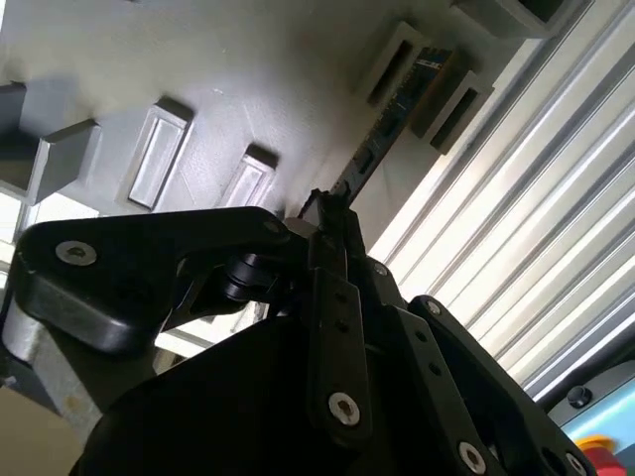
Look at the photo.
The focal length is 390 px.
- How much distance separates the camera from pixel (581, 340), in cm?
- Around 28.1 centimeters.
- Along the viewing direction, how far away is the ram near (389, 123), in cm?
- Around 14.8 centimeters.
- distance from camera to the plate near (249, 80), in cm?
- Around 18.5 centimeters.
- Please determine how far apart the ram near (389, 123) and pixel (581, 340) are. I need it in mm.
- Around 242 millimeters.
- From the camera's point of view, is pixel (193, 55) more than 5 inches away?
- Yes.
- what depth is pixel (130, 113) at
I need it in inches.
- Around 7.5 inches.
